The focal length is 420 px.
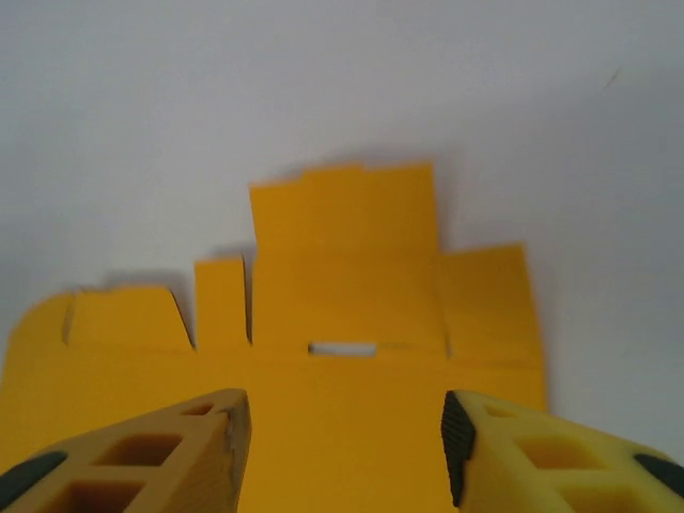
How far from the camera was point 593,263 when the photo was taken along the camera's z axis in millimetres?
168

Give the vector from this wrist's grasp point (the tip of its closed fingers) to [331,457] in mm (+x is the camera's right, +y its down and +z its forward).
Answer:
(-7, 59, 100)

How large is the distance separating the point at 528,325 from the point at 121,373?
9.39 inches

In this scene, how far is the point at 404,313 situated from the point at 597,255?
0.276 ft

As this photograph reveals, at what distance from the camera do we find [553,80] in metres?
0.191

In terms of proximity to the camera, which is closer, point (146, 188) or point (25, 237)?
point (146, 188)

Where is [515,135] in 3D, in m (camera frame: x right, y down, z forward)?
(0.080, -0.056, 0.193)

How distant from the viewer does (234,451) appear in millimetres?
85

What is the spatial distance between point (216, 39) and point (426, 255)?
22.4 centimetres

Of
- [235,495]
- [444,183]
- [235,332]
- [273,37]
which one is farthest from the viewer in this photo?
[273,37]

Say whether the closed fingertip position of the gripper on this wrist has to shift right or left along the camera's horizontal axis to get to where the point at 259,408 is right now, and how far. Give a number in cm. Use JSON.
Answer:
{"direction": "left", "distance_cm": 4.5}

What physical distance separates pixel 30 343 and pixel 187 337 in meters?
0.150

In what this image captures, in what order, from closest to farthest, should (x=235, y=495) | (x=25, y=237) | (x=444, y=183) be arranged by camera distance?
(x=235, y=495) → (x=444, y=183) → (x=25, y=237)

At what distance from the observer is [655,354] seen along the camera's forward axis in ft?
0.503

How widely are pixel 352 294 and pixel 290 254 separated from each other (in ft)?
0.142

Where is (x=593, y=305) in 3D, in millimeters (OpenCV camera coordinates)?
(99, 20, 165)

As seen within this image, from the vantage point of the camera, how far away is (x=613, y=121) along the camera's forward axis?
0.580 ft

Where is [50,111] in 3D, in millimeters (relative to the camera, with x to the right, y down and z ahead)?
(-259, -127, 365)

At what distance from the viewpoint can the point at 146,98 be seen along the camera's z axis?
0.312m

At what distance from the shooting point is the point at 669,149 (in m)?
0.166

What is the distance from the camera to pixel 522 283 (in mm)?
177

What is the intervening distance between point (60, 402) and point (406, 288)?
0.816 ft

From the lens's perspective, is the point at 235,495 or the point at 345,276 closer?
the point at 235,495

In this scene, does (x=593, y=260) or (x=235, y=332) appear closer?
(x=593, y=260)

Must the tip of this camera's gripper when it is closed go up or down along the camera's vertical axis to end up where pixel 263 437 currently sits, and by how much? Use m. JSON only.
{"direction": "down", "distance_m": 0.056}

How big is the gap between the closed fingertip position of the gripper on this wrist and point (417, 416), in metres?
0.101

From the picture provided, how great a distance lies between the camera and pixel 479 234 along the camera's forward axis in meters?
0.190
